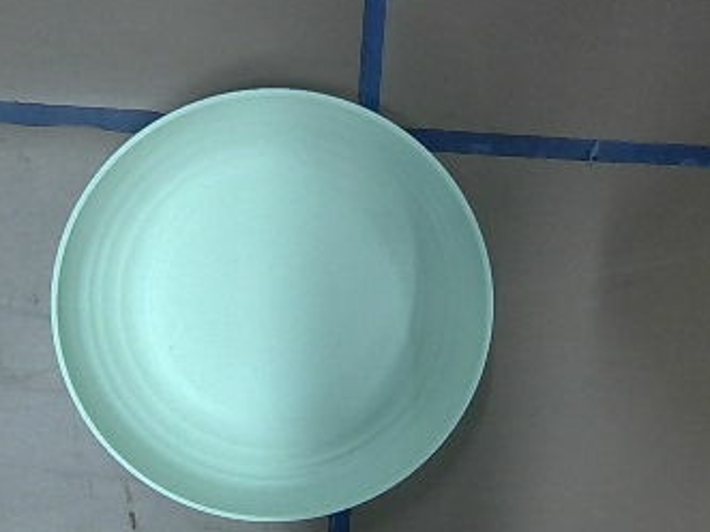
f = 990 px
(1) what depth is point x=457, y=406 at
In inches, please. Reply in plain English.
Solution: The distance between the camera and point x=457, y=406 comes out to 18.4 in.
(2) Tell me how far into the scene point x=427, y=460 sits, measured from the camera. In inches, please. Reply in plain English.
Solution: From the viewpoint of this photo, point x=427, y=460 is 19.5 in away.
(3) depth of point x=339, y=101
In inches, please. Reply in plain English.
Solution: The estimated depth of point x=339, y=101 from the camera is 17.2 in.
